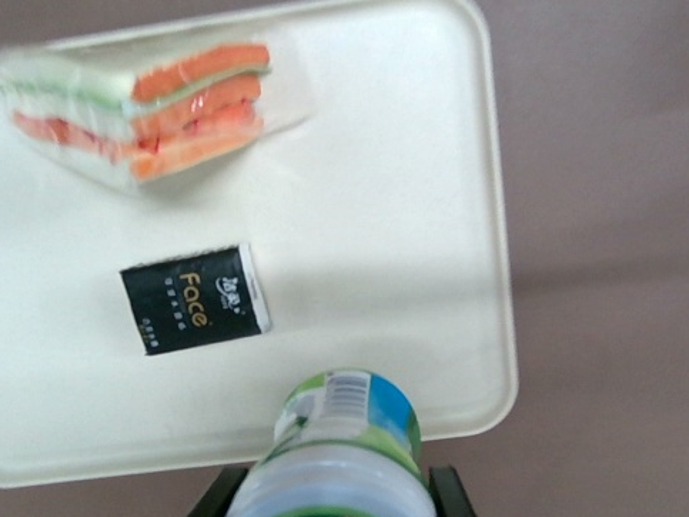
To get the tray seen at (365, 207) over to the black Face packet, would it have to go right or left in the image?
Left
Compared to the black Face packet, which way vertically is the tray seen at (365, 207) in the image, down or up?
Up
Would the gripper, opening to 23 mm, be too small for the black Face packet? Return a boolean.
True
